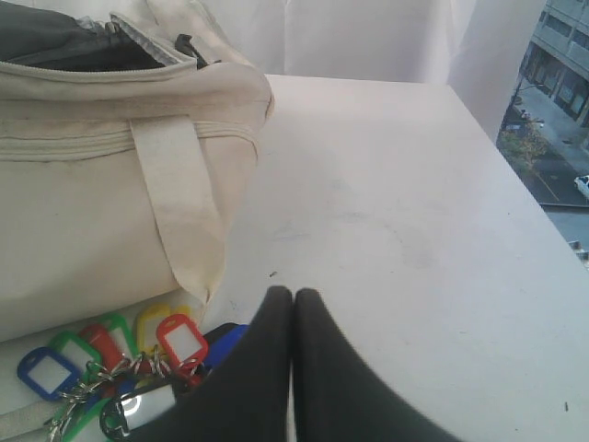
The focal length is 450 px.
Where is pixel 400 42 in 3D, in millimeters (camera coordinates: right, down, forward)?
(178, -265, 758)

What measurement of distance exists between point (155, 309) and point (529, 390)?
0.25 metres

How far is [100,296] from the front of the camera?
27.9cm

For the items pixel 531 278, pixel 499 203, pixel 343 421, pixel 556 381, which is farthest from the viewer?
pixel 499 203

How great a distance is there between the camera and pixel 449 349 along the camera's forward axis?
310 mm

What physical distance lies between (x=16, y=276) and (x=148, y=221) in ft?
0.24

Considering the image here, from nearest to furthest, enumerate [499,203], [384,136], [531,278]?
[531,278] < [499,203] < [384,136]

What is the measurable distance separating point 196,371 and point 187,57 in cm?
23.6

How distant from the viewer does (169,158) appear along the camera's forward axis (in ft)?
0.94

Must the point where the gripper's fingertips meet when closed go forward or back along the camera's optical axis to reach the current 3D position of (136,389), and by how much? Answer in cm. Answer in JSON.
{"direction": "forward", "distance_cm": 13.1}

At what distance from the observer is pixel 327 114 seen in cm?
60.2

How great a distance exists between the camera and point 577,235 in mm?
1591

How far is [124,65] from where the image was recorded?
0.45 m

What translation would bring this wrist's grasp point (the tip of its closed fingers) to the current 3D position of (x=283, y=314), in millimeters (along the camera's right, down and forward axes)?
(-2, -7, -21)

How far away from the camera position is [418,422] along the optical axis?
2.54 inches

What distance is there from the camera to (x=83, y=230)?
0.881 ft

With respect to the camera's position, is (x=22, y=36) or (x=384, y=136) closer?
(x=22, y=36)

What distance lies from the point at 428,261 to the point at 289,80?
15.94 inches

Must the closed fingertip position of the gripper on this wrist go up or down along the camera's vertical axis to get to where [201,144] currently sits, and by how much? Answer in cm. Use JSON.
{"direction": "up", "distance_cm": 7.0}

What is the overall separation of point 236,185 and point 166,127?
2.33 inches

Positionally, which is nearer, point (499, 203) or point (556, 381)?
point (556, 381)

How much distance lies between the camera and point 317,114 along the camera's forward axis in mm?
600

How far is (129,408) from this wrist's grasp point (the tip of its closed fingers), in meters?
0.17

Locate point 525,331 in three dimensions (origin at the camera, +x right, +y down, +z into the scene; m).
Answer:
(0.166, 0.092, 0.328)

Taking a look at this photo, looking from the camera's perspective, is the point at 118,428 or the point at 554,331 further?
the point at 554,331

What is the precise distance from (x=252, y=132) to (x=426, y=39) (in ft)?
1.80

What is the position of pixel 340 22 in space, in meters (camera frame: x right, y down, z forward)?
(0.077, -0.292, 0.740)
